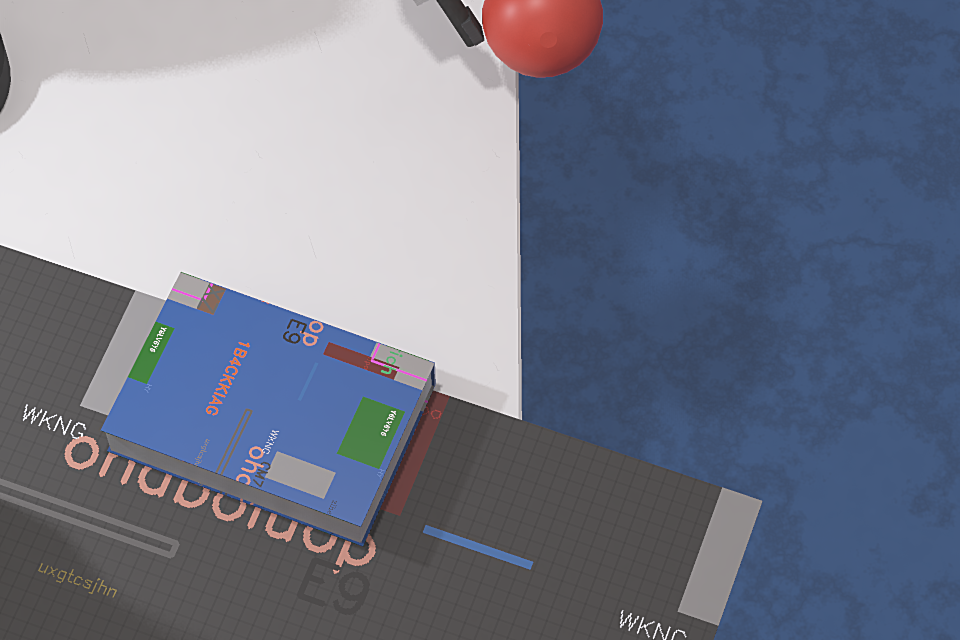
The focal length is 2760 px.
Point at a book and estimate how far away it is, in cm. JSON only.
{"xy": [270, 408], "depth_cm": 170.6}
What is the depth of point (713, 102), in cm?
276.0
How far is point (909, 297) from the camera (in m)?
2.660
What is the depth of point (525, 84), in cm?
277.0
